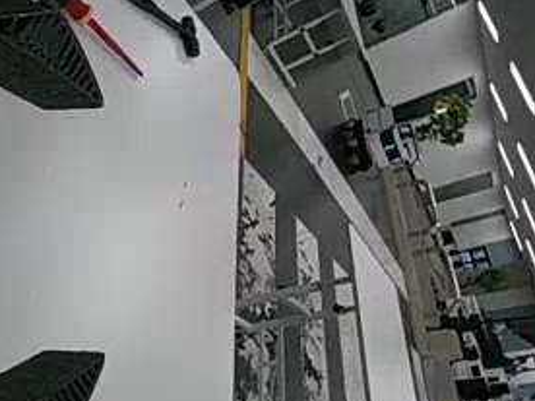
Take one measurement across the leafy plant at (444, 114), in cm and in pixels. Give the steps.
Real size ~ 80.2 cm
Opposite edges: (438, 139), (449, 95)
Size in pixels = sqrt((449 - 438)**2 + (139 - 95)**2) = 45 px
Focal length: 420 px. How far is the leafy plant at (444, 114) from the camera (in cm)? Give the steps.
Distance from the camera = focal length * real size / size in pixels = 420 * 80.2 / 45 = 748.5 cm
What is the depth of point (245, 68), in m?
3.045
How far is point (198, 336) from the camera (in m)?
0.536
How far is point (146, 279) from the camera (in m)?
0.484
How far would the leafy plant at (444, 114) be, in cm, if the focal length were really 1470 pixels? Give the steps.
Distance from the camera = focal length * real size / size in pixels = 1470 * 80.2 / 45 = 2619.9 cm
